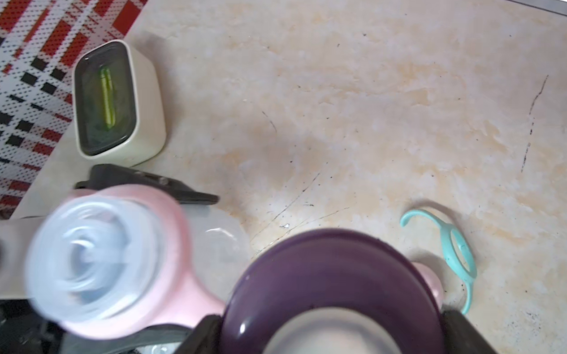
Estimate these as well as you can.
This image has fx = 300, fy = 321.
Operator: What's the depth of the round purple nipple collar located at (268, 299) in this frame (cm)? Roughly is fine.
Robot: Looks like 9 centimeters.
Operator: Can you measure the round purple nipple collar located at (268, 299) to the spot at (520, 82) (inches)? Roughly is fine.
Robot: approx 20 inches
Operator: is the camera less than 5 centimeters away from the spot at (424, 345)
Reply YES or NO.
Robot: NO
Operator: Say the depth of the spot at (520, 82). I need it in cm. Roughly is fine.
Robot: Roughly 40 centimeters.
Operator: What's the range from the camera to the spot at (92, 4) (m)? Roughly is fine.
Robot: Its depth is about 0.66 meters.
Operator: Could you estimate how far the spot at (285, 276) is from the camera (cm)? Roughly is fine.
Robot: 9 centimeters, roughly.
